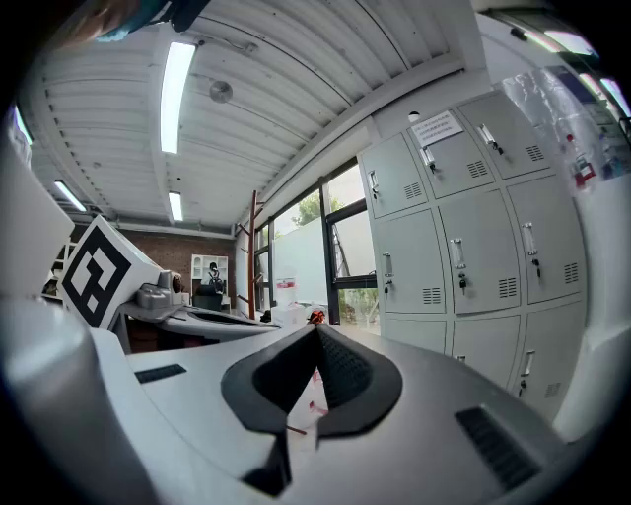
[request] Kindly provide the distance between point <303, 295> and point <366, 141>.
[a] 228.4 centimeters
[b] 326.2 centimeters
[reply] a
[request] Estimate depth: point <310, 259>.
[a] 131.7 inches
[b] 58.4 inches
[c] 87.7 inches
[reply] c
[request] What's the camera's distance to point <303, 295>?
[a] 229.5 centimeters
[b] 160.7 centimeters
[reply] a
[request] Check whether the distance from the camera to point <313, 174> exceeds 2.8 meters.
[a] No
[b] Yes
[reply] a
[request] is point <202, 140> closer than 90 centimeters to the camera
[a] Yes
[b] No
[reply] b
